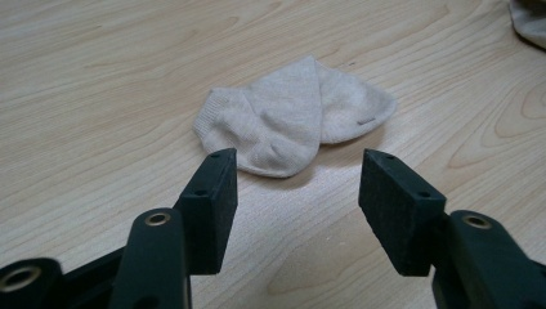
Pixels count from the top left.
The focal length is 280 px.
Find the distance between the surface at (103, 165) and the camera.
around 17.6 centimeters

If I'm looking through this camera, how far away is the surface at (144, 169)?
around 17.3 centimeters

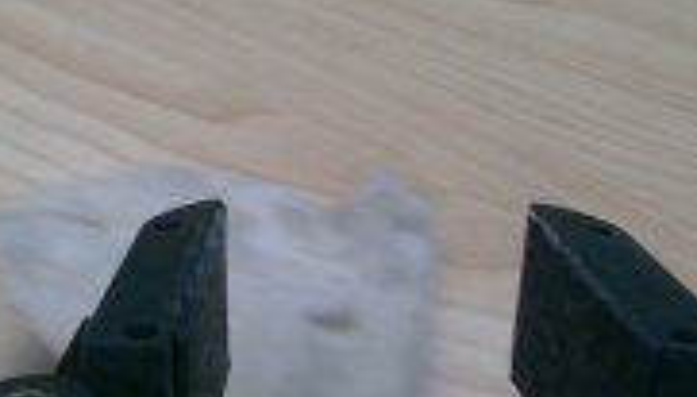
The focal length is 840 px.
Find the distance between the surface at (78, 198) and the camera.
around 19.7 centimeters

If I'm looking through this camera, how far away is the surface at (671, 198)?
around 22.0 centimeters

